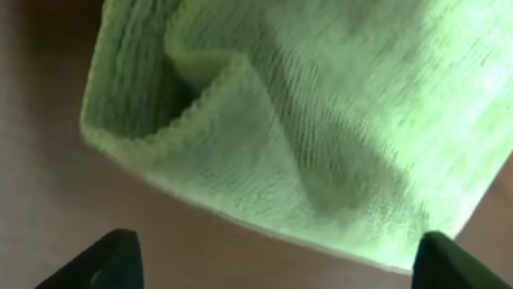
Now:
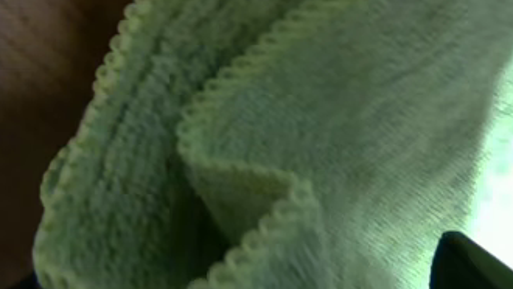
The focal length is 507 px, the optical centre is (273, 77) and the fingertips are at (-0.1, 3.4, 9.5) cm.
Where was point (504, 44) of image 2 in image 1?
out of view
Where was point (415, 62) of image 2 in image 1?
out of view
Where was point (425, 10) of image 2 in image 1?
out of view
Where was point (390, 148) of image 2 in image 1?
[340, 34]
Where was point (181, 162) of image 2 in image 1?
[169, 59]
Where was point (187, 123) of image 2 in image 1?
[170, 34]
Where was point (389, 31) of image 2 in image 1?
out of view
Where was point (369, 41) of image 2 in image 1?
out of view
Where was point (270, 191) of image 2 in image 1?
[216, 70]
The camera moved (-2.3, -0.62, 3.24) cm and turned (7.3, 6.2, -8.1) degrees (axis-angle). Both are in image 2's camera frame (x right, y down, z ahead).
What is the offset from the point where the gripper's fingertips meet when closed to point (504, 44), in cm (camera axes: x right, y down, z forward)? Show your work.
Match in image 1: out of view, so can't triangulate
Estimated depth ≈ 10.2 cm
Right of the camera = (x - centre x) × depth / focal length = (504 - 273) × 10.2 / 507 = 4.6 cm
Down from the camera = (y - centre y) × depth / focal length = (44 - 77) × 10.2 / 507 = -0.7 cm
Offset = (right, down, depth) - fingertips = (4.6, -0.7, 10.2) - (-0.1, 3.4, 9.5) = (4.7, -4.1, 0.7) cm
Would closing now pinch that exact spot? no
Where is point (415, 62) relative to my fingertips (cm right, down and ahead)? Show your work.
Match in image 1: out of view, so can't triangulate
Estimated depth ≈ 9.3 cm
Right of the camera = (x - centre x) × depth / focal length = (415 - 273) × 9.3 / 507 = 2.6 cm
Down from the camera = (y - centre y) × depth / focal length = (62 - 77) × 9.3 / 507 = -0.3 cm
Offset = (right, down, depth) - fingertips = (2.6, -0.3, 9.3) - (-0.1, 3.4, 9.5) = (2.7, -3.7, -0.2) cm
Would closing now pinch that exact spot? no
